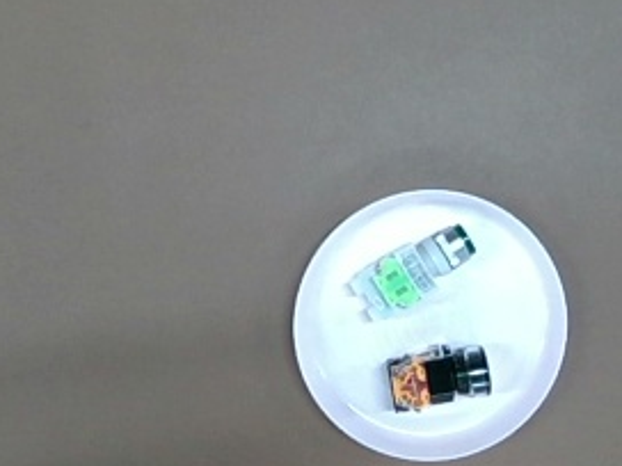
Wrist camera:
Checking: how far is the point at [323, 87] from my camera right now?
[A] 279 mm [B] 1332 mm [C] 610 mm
[C] 610 mm
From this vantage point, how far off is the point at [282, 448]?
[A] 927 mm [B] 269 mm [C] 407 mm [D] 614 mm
[D] 614 mm
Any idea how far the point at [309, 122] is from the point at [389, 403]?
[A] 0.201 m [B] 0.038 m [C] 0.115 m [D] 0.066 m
[A] 0.201 m
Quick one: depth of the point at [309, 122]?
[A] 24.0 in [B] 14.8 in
[A] 24.0 in
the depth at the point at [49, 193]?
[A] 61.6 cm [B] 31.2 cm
[A] 61.6 cm
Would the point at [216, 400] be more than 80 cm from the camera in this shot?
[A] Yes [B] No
[B] No
